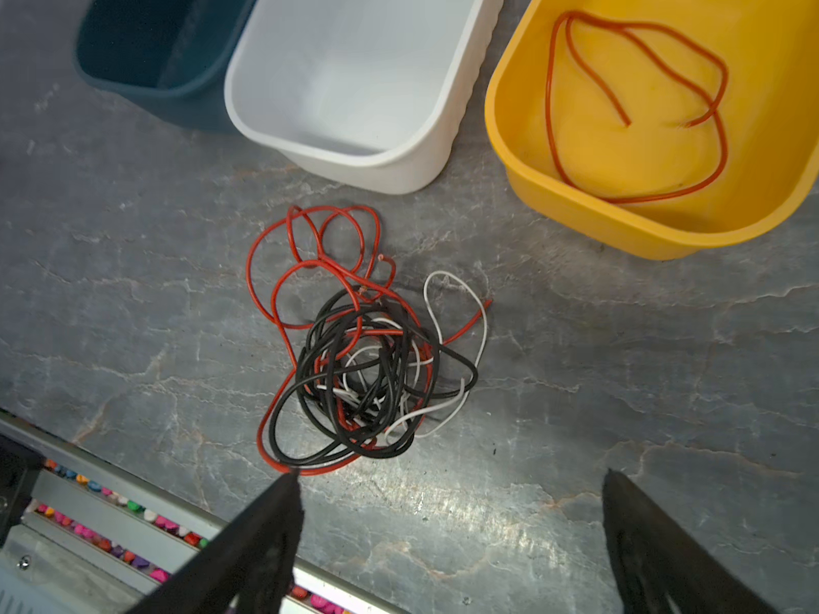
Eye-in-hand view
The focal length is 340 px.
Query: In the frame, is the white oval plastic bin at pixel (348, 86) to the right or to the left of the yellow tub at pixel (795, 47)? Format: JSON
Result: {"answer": "left"}
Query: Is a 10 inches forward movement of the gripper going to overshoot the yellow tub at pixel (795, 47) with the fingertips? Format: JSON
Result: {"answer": true}
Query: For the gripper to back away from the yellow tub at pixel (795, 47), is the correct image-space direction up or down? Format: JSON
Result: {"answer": "down"}
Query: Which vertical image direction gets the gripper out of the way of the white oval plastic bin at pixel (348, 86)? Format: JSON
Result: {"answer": "down"}
